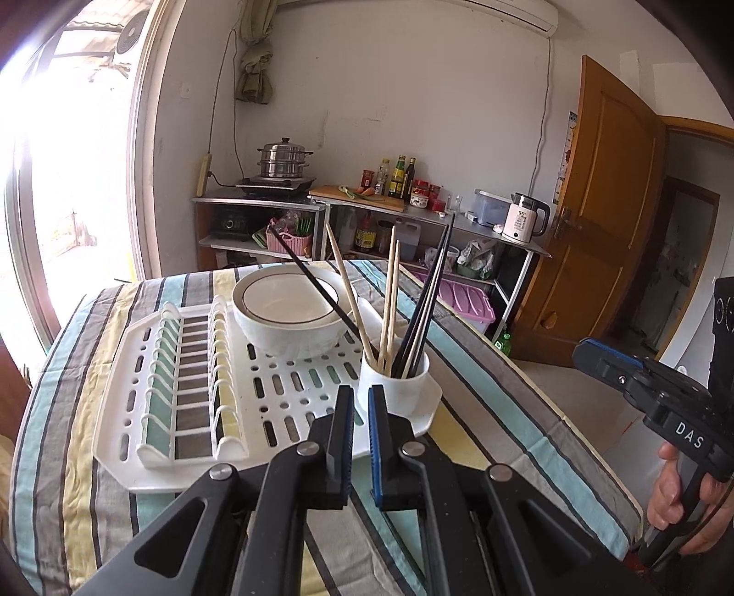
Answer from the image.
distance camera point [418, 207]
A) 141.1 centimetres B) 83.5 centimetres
A
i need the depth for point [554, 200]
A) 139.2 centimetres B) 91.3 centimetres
A
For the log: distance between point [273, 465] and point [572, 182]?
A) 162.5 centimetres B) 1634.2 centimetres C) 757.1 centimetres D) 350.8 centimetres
A
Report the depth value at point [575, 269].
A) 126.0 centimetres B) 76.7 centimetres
A
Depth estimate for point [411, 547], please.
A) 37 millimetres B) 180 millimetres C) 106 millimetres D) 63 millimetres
B
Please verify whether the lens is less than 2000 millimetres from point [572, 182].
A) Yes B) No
A
